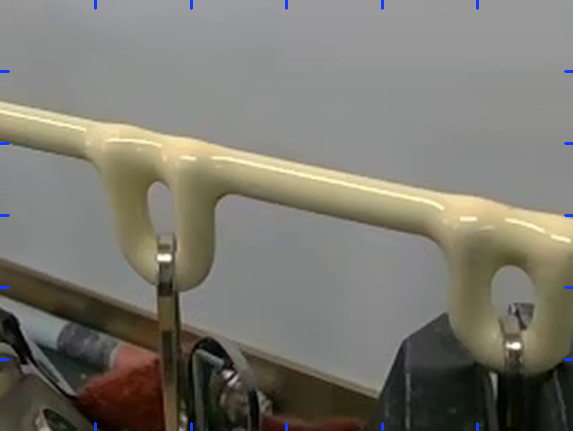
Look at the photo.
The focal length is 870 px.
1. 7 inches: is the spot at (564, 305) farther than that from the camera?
no
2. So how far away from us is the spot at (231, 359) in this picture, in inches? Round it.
4 inches
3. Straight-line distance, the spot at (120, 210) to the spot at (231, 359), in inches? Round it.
1 inch
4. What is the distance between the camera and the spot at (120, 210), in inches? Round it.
4 inches
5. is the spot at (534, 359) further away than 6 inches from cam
no
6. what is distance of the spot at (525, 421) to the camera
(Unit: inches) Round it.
3 inches
